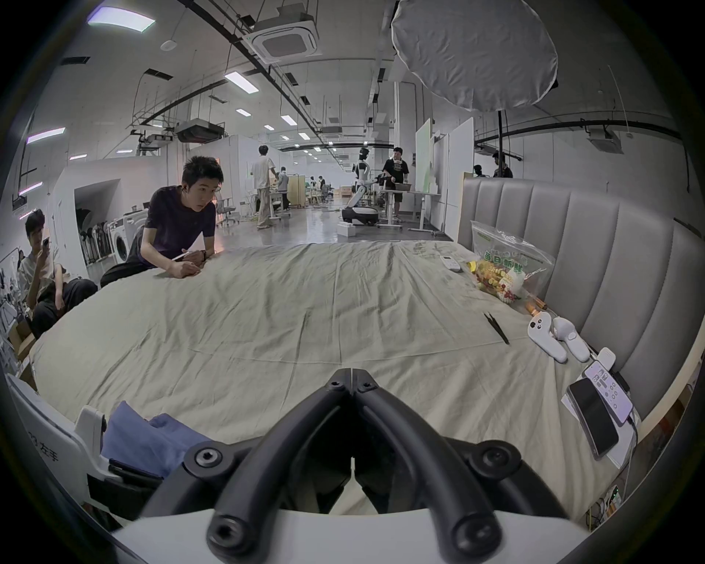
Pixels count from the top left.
(1) Distance from camera: which is greater, the spot at pixel (206, 344) or the spot at pixel (392, 263)?
Solution: The farther one is the spot at pixel (392, 263).
(2) Distance from camera: which is greater, the spot at pixel (473, 422) or the spot at pixel (325, 239)?
Solution: The farther one is the spot at pixel (325, 239).
(3) Distance from camera: which is greater, the spot at pixel (232, 342) or the spot at pixel (206, 132)?
Solution: The farther one is the spot at pixel (206, 132).
(4) What distance separates the spot at pixel (473, 422) from the spot at pixel (325, 239)?
Solution: I get 308.8cm.
(5) From where this photo was taken, how far away is the spot at pixel (257, 379)?
Solution: That's 28.6cm.
(6) Can you estimate how far the spot at pixel (392, 263) is from the spot at pixel (206, 344)?
Solution: Roughly 61.5cm in a straight line.
(7) Estimate the real-world distance between the spot at pixel (232, 342) and the spot at pixel (257, 379).
Solution: Straight line: 11.7cm.
